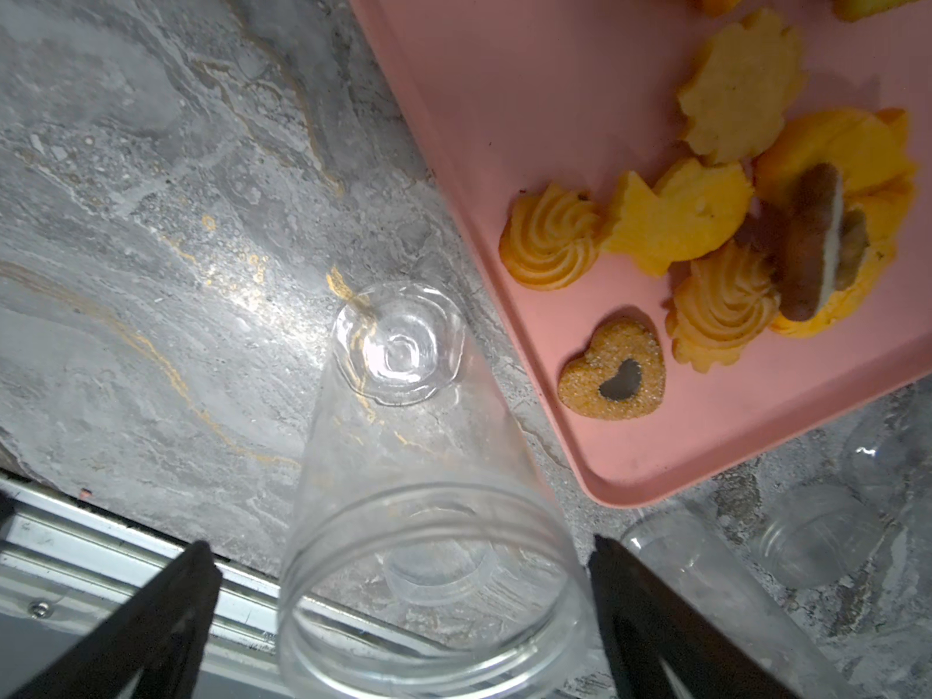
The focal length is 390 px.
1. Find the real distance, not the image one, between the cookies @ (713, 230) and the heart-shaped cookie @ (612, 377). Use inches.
2.7 in
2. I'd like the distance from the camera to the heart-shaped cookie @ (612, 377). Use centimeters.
18.1 cm
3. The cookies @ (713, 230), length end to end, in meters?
0.057 m
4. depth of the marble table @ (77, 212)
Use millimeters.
150 mm
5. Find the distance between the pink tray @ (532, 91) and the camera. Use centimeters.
14.2 cm
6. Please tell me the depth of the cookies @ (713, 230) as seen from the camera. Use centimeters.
14.8 cm
